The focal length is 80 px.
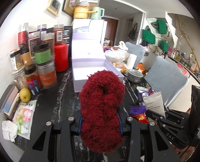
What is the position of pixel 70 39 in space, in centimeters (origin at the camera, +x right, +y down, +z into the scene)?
(-19.5, -30.3, 43.0)

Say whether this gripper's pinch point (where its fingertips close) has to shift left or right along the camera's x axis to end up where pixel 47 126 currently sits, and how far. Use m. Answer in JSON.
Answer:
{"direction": "left", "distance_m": 0.054}

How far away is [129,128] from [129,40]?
279.8 centimetres

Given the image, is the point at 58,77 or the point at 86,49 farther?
the point at 86,49

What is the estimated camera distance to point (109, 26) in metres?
3.06

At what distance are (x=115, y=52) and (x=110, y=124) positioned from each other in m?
0.52

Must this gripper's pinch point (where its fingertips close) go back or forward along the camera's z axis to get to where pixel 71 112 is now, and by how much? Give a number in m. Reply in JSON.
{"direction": "forward", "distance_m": 0.092}

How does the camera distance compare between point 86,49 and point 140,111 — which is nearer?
point 140,111

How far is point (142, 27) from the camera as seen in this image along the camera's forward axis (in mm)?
1374

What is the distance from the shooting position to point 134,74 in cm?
45.1

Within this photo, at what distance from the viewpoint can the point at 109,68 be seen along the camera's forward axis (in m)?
0.46

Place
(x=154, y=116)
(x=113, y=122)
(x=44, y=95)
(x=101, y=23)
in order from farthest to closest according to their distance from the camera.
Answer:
(x=101, y=23), (x=44, y=95), (x=154, y=116), (x=113, y=122)

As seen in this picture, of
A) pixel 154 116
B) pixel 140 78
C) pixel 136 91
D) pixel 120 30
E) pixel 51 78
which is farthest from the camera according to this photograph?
pixel 120 30

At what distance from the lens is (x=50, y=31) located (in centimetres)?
30.9

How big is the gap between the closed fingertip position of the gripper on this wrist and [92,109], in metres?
0.05

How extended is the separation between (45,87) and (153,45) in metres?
2.67

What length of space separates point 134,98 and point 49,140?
0.34m

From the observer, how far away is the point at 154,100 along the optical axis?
0.473 ft

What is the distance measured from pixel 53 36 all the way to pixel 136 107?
0.45m

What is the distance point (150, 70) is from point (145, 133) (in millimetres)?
798

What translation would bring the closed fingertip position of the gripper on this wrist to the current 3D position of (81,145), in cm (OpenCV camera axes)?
(-4.7, 12.2, 1.7)

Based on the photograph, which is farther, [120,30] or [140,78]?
[120,30]

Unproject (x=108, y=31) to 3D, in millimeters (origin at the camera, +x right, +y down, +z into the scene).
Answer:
(448, -2707, 3235)

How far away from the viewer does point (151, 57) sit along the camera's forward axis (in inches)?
75.18

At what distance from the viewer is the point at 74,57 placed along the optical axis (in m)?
0.43

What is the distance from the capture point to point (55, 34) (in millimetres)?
280

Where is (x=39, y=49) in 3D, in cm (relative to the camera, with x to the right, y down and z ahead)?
(-21.2, -12.6, 19.0)
